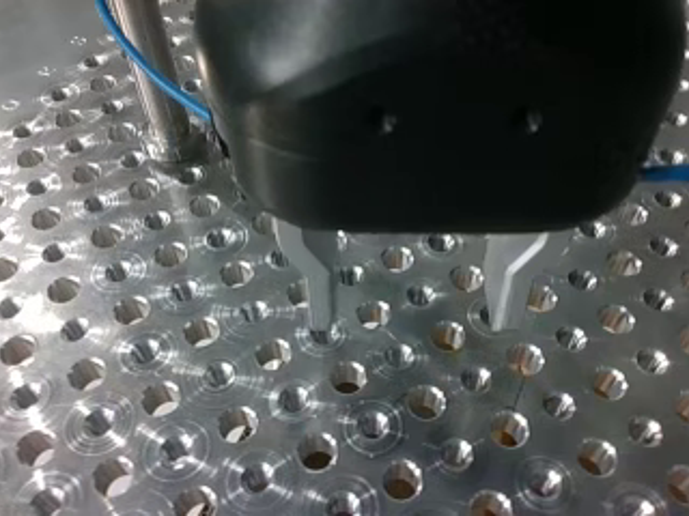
Work out how far the point at [72, 396] is from the camera's viewpoint.
(a) 15.9 centimeters
(b) 29.5 centimeters
(c) 8.5 centimeters
(a)
the camera and the point at [106, 216] less than 11 centimeters apart?
(a) Yes
(b) No
(b)
Is the point at [35, 151] nearer the camera than the point at [231, 280], or is it the reverse?
(a) the point at [35, 151]
(b) the point at [231, 280]
(b)
Does the point at [237, 209] fall at a range of less than 30 centimeters from the camera?
(a) No
(b) Yes
(b)
Can you tell how far the point at [433, 321] is from the camera?
(a) 11.6 centimeters
(b) 7.9 centimeters
(c) 17.0 centimeters
(d) 5.4 centimeters
(c)
I'd like to know the distance between the point at [72, 396] and the point at [52, 209].
(a) 3.1 centimeters
(b) 6.5 centimeters
(c) 13.3 centimeters
(b)
